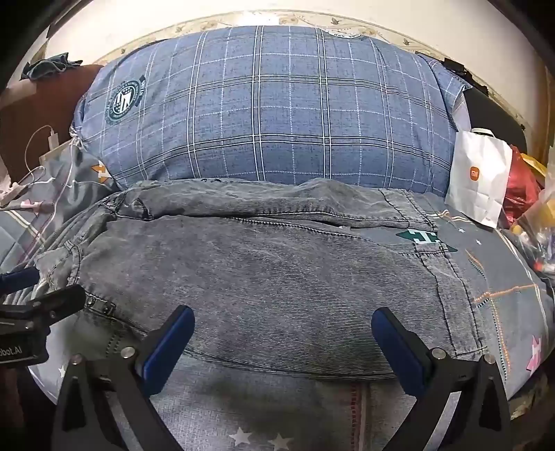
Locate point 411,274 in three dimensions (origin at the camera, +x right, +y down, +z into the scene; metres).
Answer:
(0.126, 0.031, 0.175)

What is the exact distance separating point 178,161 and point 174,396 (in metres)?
0.499

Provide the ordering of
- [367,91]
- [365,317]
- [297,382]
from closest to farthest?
[297,382], [365,317], [367,91]

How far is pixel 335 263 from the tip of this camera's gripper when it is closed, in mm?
78

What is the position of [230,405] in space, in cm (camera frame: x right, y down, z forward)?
(-2.7, 9.0, 9.2)

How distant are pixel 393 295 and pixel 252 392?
0.424 feet

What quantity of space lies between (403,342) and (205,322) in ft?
0.388

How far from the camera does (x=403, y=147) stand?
405mm

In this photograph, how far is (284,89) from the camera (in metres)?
0.387

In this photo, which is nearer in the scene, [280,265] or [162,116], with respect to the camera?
[280,265]

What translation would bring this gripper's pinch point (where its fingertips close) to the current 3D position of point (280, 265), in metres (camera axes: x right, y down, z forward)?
(0.000, -0.017, 0.051)

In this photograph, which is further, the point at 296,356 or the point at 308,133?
the point at 308,133

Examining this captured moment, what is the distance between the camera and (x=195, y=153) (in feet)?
1.467

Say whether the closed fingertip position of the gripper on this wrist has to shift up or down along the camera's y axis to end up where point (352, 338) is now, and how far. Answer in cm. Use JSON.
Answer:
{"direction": "down", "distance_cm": 2.7}

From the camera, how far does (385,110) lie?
378mm

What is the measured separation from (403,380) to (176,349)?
0.101m

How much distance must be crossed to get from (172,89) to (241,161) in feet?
0.909

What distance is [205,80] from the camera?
38.0 cm

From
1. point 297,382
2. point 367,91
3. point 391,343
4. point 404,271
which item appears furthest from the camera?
point 367,91

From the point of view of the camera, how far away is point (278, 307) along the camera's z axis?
0.481ft

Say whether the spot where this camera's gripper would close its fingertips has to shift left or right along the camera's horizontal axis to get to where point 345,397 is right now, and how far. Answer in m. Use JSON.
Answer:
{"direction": "right", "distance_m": 0.038}

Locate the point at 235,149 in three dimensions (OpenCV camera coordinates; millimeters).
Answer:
(-99, -211, 447)

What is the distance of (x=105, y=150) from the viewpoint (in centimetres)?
42.7

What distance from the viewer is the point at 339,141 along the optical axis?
16.62 inches

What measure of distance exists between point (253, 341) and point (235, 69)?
537 mm

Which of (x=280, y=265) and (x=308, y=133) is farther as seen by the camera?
(x=308, y=133)

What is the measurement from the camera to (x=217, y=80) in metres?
0.381
